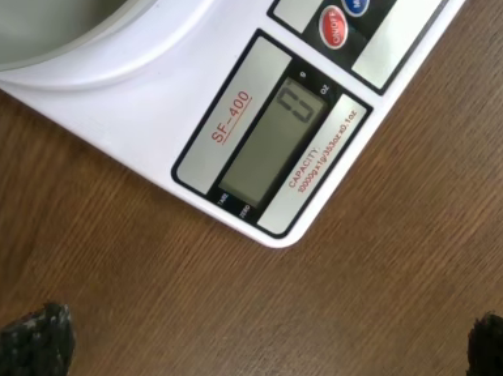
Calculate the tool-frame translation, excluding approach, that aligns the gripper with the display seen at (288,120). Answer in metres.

It's 0.004m to the right and 0.020m up in the gripper's frame.

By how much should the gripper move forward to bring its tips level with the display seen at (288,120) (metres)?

About 0.094m along the axis.

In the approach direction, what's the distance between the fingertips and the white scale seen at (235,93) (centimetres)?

Roughly 9.4cm ahead of the tips.

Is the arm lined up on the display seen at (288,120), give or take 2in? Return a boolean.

true

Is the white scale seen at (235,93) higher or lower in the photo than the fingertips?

The white scale seen at (235,93) is higher in the photo.

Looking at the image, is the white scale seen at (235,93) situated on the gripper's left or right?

Left!

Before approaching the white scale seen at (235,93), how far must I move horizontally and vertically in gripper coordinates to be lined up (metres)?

You'd move 0.016m to the left and 0.031m up.

